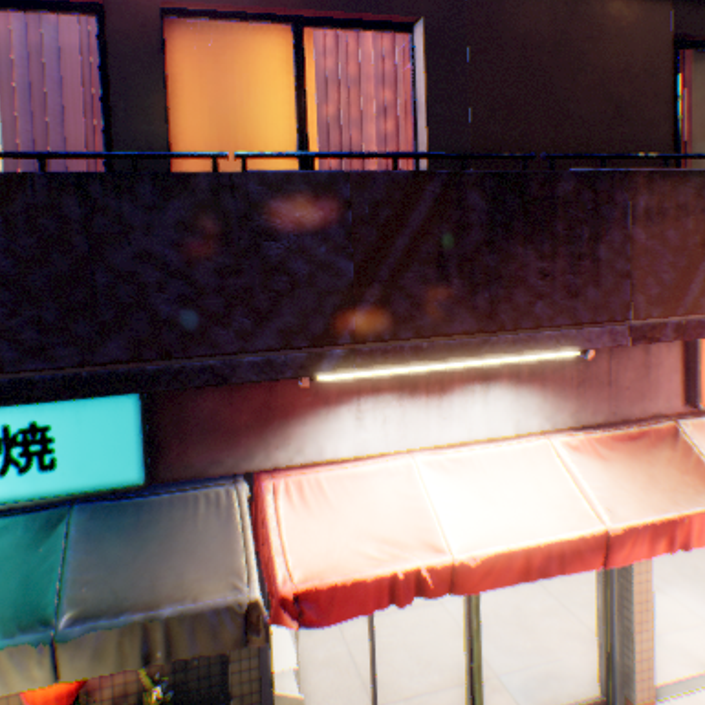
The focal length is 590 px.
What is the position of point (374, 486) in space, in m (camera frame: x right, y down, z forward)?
(0.17, 1.02, 4.81)

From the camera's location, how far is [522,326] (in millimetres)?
3906

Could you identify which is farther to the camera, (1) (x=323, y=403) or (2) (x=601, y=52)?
(2) (x=601, y=52)

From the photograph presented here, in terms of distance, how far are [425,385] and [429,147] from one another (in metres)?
2.04

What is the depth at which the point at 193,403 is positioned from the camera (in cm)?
446

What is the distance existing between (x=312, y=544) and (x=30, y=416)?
2.17 metres

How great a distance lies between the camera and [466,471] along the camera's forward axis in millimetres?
5032

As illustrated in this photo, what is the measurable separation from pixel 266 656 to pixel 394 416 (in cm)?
242

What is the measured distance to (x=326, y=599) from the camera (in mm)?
4184

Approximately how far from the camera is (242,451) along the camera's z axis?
15.2 ft

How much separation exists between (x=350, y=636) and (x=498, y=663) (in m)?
1.83

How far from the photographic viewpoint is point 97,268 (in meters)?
3.10

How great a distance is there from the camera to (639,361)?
557cm

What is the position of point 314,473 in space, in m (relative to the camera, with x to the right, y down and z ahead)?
(-0.31, 0.91, 4.74)

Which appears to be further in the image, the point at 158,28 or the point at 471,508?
the point at 471,508

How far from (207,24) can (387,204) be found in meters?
2.62

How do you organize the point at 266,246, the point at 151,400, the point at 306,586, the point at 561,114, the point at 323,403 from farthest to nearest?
the point at 561,114
the point at 323,403
the point at 151,400
the point at 306,586
the point at 266,246

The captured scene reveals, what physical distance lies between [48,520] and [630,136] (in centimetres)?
589

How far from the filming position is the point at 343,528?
459cm

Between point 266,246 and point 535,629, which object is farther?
point 535,629

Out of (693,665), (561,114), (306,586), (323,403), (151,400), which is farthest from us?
(693,665)

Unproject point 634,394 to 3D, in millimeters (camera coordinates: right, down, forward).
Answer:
(2607, 352, 5604)

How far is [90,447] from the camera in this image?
4.23 metres
